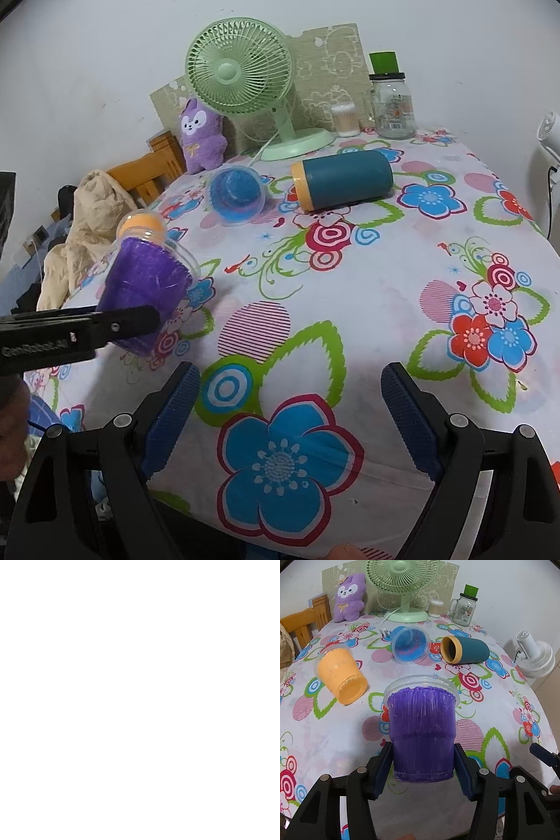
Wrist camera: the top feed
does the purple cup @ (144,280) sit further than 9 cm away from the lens yes
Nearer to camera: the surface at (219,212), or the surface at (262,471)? the surface at (262,471)
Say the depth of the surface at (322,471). 11.2 cm
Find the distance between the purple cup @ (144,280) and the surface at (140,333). 3.8 cm
